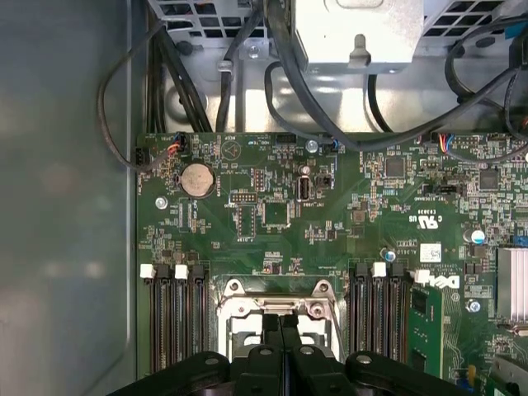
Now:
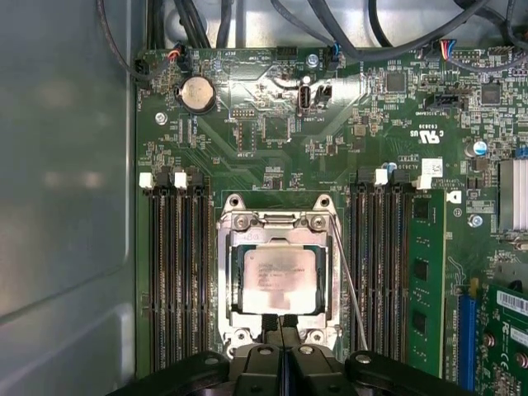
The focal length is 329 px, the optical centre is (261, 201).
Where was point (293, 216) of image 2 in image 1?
[292, 303]
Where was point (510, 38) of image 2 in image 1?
[508, 128]
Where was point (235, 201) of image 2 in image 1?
[235, 285]
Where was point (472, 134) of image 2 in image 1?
[470, 219]
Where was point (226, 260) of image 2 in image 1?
[226, 346]
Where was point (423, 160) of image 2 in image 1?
[422, 245]
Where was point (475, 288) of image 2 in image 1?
[473, 377]
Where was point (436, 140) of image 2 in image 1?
[435, 225]
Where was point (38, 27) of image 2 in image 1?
[40, 165]
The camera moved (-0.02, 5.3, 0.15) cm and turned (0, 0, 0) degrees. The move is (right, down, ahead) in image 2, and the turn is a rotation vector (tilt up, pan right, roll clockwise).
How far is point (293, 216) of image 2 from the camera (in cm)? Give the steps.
Same point in image 1: (292, 303)
Lens distortion: small
Corrected for the turn = (292, 303) rotated by (0, 0, 0) degrees = (292, 303)
Disparity in y = 303 - 216 = 87 px
Pixels from centre = 303 - 201 = 102 px
Depth = (focal length * move down - pixels from centre * move ahead) / disparity = (329 * 5.3 - 102 * 0.15) / 87 = (1743.7 - 15.3) / 87 = 1728.4 / 87 = 19.9 cm
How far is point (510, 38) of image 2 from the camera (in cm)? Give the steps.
Same point in image 1: (508, 128)
Lens distortion: small
Corrected for the turn = (508, 128) rotated by (0, 0, 0) degrees = (508, 128)
Disparity in y = 128 - 38 = 90 px
Pixels from centre = 128 - 201 = -73 px
Depth = (focal length * move down - pixels from centre * move ahead) / disparity = (329 * 5.3 - (-73) * 0.15) / 90 = (1743.7 - (-10.95)) / 90 = 1754.65 / 90 = 19.5 cm
